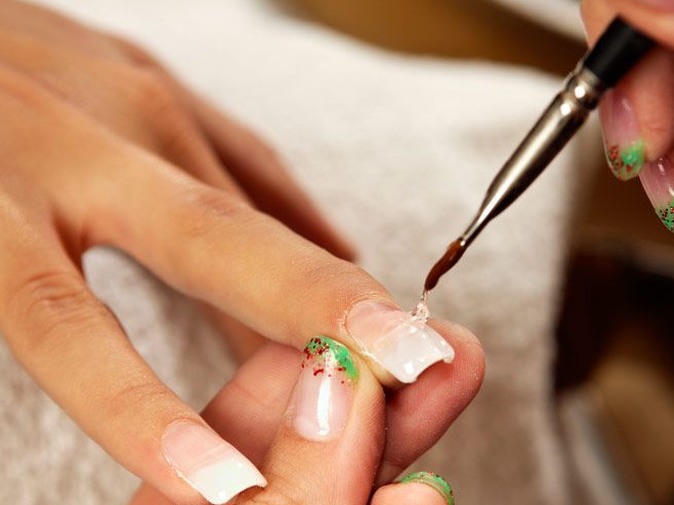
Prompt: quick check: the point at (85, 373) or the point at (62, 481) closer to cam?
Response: the point at (85, 373)

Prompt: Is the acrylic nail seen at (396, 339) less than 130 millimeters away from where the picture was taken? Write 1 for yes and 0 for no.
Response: 0

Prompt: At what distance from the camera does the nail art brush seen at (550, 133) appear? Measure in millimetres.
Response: 164 millimeters

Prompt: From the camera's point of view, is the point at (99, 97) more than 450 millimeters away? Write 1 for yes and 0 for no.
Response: 0

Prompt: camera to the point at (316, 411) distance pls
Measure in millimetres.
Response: 160 millimeters

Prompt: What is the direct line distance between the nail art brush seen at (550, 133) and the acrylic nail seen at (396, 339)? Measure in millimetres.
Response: 40 millimeters

